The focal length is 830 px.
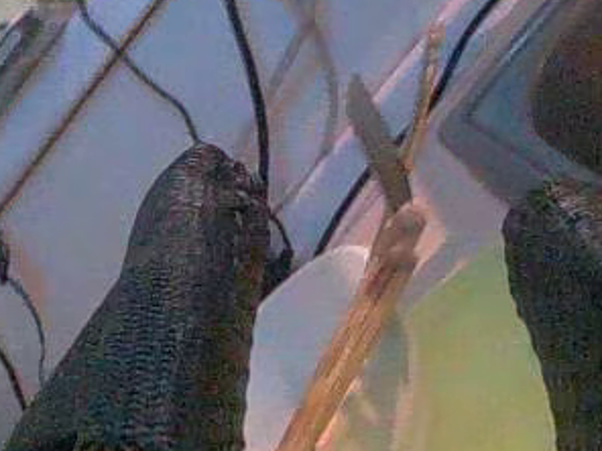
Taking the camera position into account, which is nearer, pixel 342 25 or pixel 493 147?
pixel 493 147

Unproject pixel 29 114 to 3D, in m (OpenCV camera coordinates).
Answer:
(-0.188, -0.077, 0.572)

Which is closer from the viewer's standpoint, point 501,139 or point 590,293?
point 590,293

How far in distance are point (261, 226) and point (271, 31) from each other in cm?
48.3

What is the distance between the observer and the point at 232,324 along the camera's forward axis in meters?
0.079

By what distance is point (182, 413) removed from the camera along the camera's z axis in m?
0.065

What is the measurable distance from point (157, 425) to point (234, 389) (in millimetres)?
16

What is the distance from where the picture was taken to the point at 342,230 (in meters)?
0.564

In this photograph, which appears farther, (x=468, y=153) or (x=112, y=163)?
(x=112, y=163)

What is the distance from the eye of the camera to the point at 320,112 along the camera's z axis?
0.588 meters

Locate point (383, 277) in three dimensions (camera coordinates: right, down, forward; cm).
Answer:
(2.0, 1.3, 20.4)

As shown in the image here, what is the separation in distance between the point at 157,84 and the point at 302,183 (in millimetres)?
125

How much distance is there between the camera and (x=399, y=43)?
1.896ft

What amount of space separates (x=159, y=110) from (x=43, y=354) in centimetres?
21.0

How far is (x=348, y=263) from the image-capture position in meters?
0.273

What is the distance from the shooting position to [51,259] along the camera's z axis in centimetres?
61.0

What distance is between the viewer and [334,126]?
1.947 feet

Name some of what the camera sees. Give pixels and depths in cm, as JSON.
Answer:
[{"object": "wooden chopsticks", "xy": [346, 360], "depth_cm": 20.4}]
